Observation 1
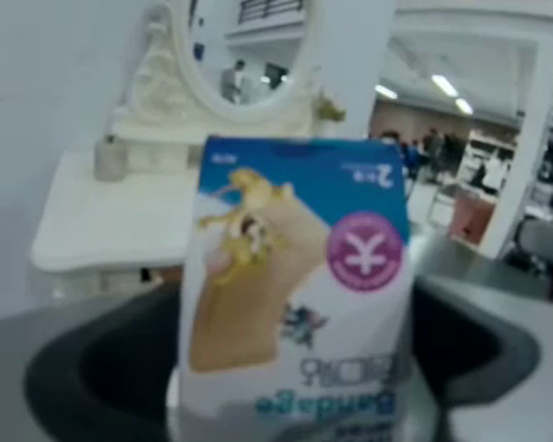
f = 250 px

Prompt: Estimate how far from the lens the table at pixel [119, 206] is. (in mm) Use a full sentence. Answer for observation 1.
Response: Relative to the camera, the table at pixel [119, 206] sits at a depth of 414 millimeters.

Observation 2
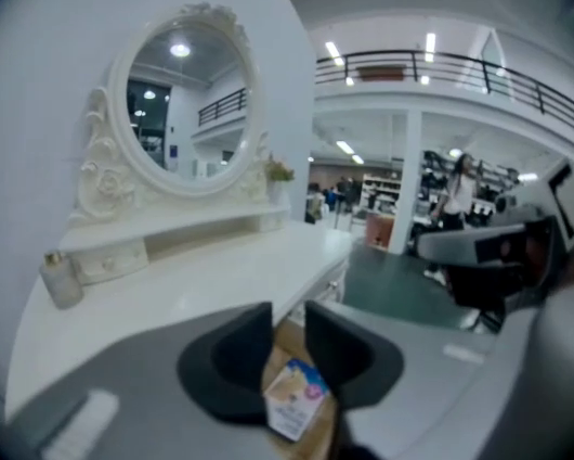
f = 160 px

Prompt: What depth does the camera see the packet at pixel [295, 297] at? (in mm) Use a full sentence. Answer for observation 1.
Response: The scene depth at the packet at pixel [295, 297] is 85 millimeters.

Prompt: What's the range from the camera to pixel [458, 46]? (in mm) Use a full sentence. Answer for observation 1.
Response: In camera coordinates, pixel [458, 46] has a depth of 2462 millimeters.

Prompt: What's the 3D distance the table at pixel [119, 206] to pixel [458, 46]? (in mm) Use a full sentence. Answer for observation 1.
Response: The actual distance between the table at pixel [119, 206] and pixel [458, 46] is close to 4211 millimeters.

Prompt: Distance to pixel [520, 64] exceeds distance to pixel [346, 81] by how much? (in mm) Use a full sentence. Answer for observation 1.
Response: The camera's distance to pixel [520, 64] is greater than its distance to pixel [346, 81] by 1135 millimeters.

